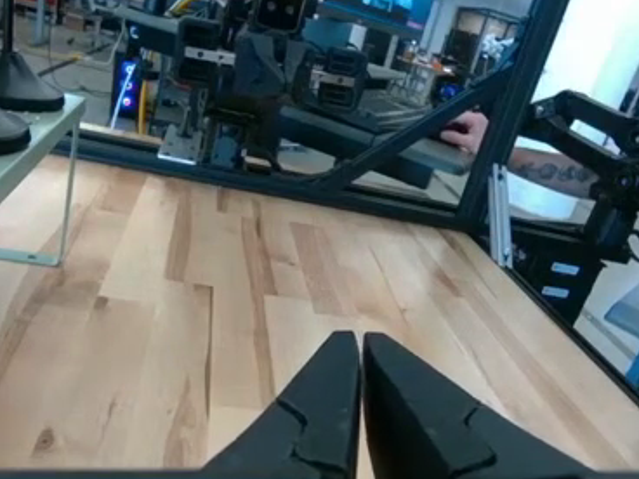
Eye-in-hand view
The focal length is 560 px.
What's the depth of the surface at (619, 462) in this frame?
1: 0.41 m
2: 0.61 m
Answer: 1
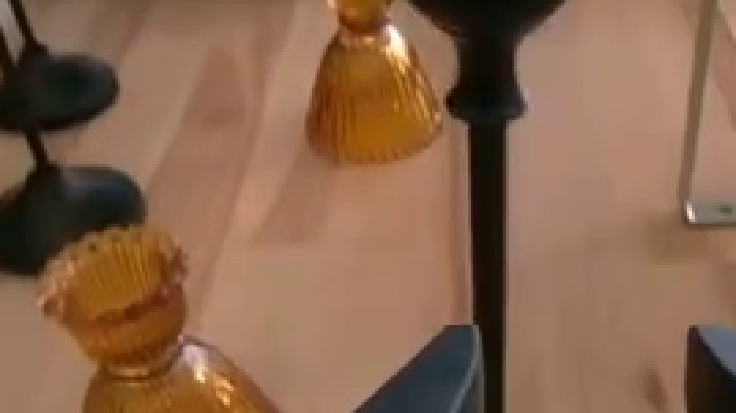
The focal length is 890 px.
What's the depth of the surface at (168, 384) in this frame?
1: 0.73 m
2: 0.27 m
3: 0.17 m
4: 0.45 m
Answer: 2
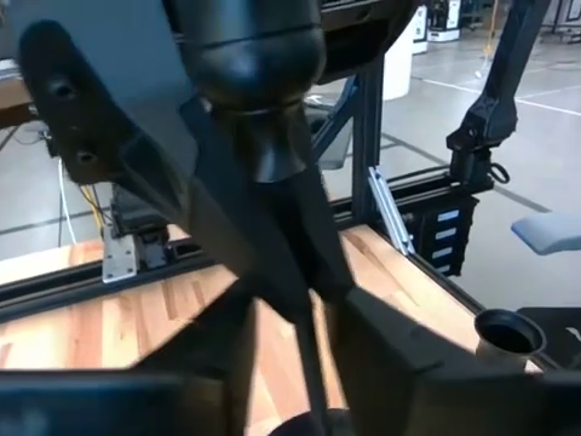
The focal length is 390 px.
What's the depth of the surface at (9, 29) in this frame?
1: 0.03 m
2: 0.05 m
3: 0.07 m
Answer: 3
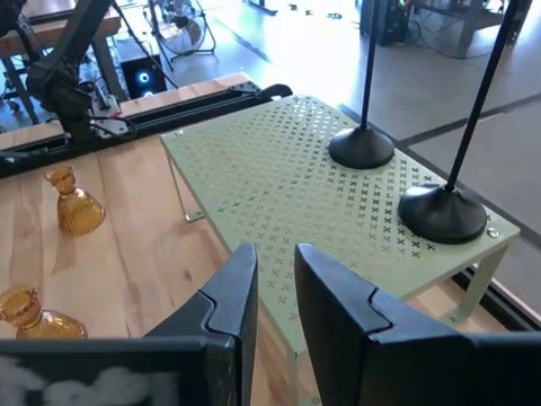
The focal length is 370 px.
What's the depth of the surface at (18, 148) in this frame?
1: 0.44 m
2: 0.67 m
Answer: 2
